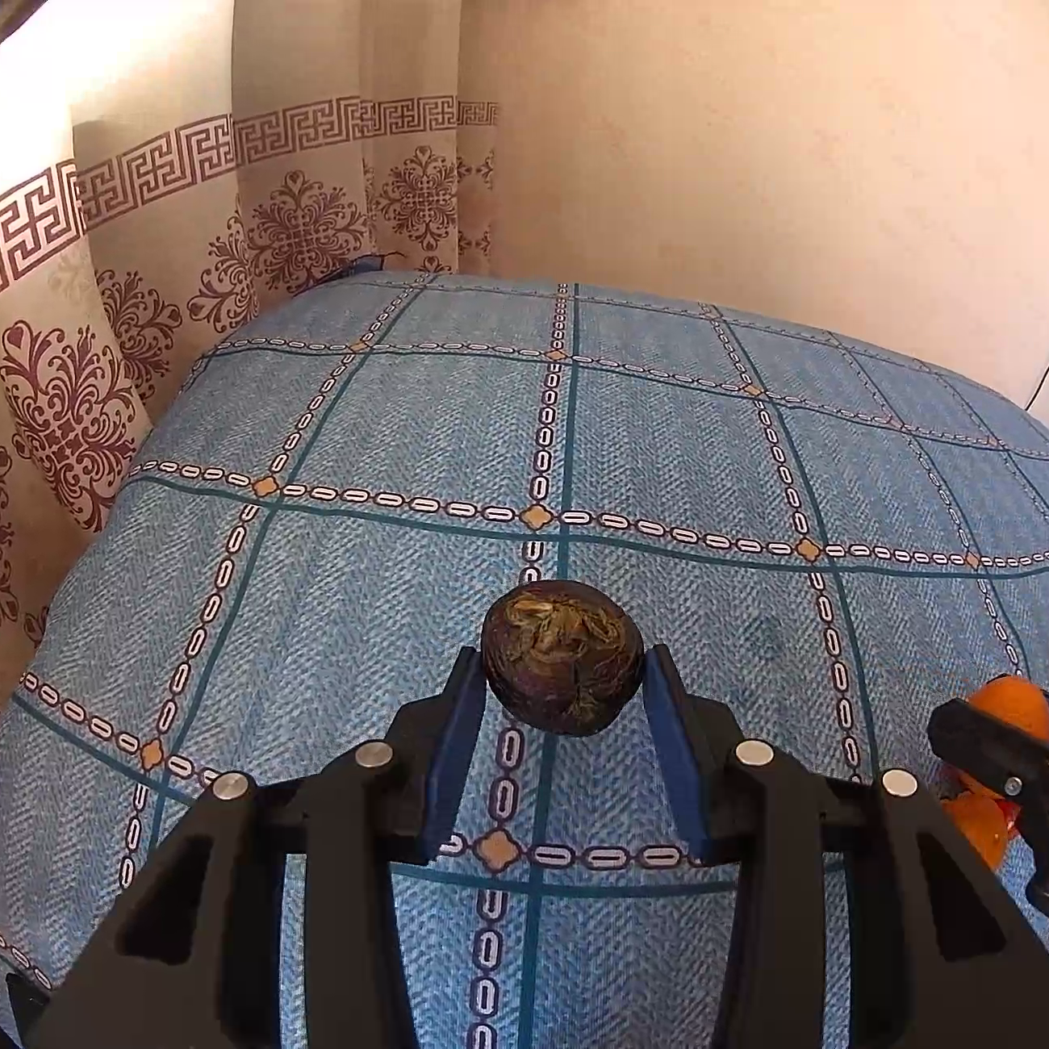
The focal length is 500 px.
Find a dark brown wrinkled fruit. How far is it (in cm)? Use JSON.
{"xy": [563, 656], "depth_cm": 11.0}
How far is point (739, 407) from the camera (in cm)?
28.3
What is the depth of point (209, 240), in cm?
24.3
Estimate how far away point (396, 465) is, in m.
0.22
